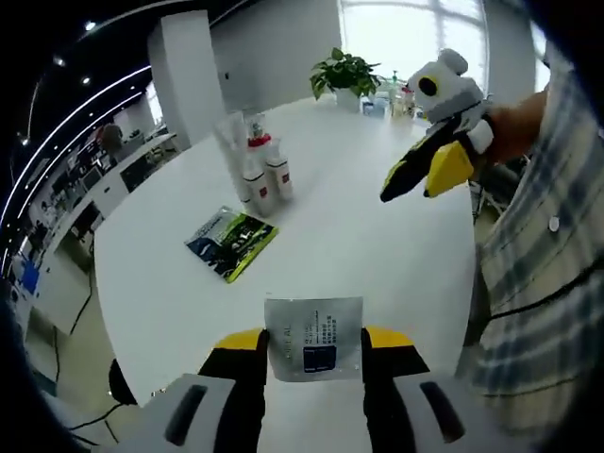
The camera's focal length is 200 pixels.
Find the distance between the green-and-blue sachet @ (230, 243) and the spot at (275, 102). around 299.3 centimeters
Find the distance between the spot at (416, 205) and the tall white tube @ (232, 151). around 33.4 centimeters
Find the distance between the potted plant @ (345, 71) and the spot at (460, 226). around 91.8 centimeters
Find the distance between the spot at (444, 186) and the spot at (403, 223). around 20.9 centimeters
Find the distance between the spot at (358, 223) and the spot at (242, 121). around 25.3 centimeters
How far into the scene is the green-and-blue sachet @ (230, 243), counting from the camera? around 31.4 centimeters
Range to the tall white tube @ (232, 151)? around 27.0 centimeters
